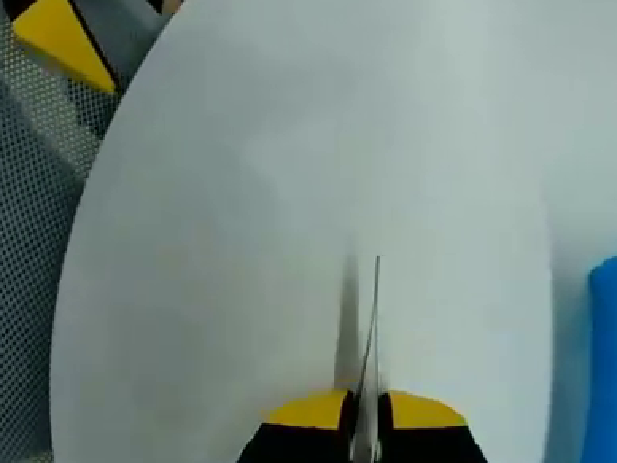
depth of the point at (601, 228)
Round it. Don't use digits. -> fourteen centimetres
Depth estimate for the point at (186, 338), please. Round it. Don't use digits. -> thirteen centimetres
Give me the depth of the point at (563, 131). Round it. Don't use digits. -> sixteen centimetres
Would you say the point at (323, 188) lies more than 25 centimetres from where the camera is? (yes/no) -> no
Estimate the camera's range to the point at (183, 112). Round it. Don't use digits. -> sixteen centimetres
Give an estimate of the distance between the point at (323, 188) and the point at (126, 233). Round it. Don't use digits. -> ten centimetres
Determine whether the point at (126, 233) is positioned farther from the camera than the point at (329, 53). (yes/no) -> no
